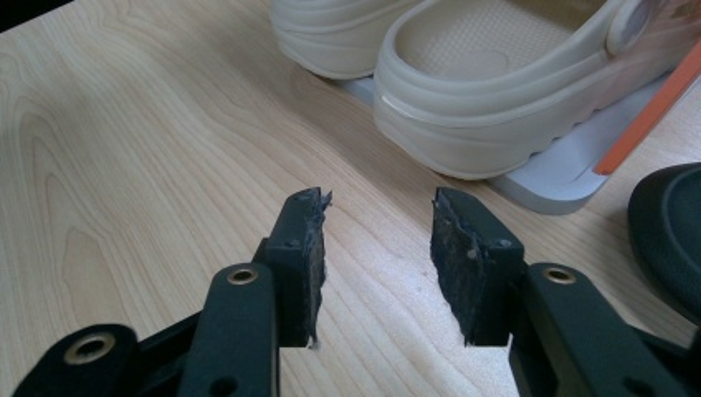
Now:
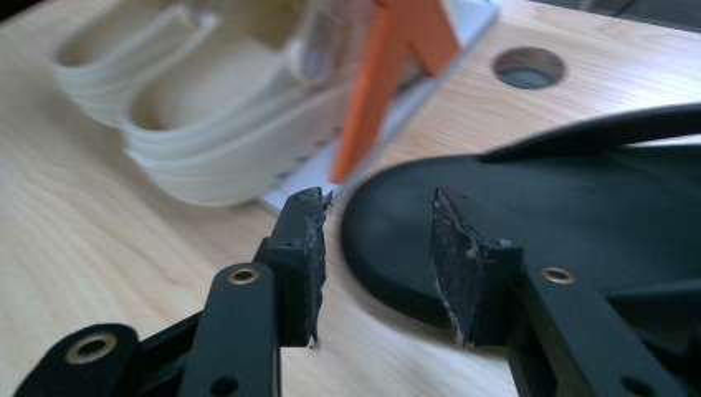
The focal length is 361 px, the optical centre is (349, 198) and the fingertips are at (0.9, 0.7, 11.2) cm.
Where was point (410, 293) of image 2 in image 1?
out of view
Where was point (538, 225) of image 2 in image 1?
out of view
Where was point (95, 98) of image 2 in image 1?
[311, 36]
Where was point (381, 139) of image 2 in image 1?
[648, 131]
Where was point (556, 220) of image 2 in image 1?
out of view
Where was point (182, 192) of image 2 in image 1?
[432, 153]
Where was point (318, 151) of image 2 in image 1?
[570, 134]
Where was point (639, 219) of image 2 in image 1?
out of view
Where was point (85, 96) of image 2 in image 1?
[301, 33]
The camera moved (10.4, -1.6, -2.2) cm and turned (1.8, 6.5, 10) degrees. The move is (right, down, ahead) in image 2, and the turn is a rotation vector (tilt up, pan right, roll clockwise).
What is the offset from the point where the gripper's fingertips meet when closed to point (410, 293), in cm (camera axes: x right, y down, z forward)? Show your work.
Same point in image 1: out of view, so can't triangulate
Estimated depth: about 15.1 cm
Right of the camera = (x - centre x) * depth / focal length = (410 - 349) * 15.1 / 361 = 2.6 cm
Down from the camera = (y - centre y) * depth / focal length = (293 - 198) * 15.1 / 361 = 4.0 cm
Offset = (right, down, depth) - fingertips = (2.6, 4.0, 15.1) - (0.9, 0.7, 11.2) = (1.7, 3.3, 3.9) cm
Would closing now pinch that exact spot? no
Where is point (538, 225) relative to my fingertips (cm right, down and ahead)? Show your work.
Same point in image 1: out of view, so can't triangulate
Estimated depth: about 16.0 cm
Right of the camera = (x - centre x) * depth / focal length = (538 - 349) * 16.0 / 361 = 8.4 cm
Down from the camera = (y - centre y) * depth / focal length = (225 - 198) * 16.0 / 361 = 1.2 cm
Offset = (right, down, depth) - fingertips = (8.4, 1.2, 16.0) - (0.9, 0.7, 11.2) = (7.5, 0.5, 4.8) cm
Would closing now pinch that exact spot? no
